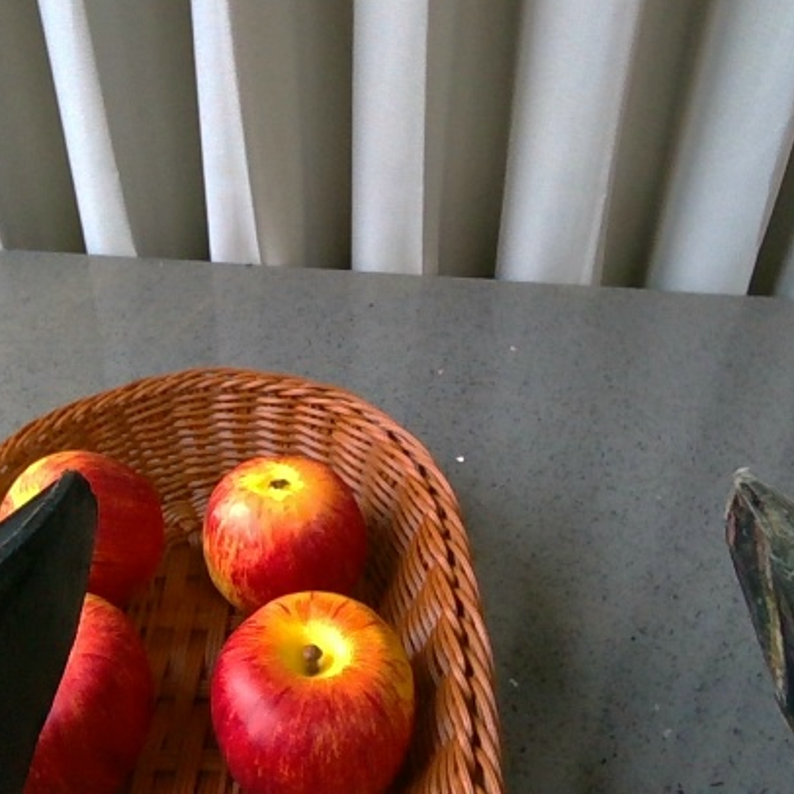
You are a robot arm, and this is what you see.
how much further does the gripper need to advance to be level with the wicker basket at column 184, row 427
I need it in cm.
26.7 cm.
how much further does the gripper need to advance to be level with the apple at column 309, row 695
I need it in cm.
8.2 cm.
Tell me if the apple at column 309, row 695 is further right than the fingers.
No.
Align with the wicker basket: left or right?
Left.
wrist cam says up or down from the tool axis for the apple at column 309, row 695?
Down.
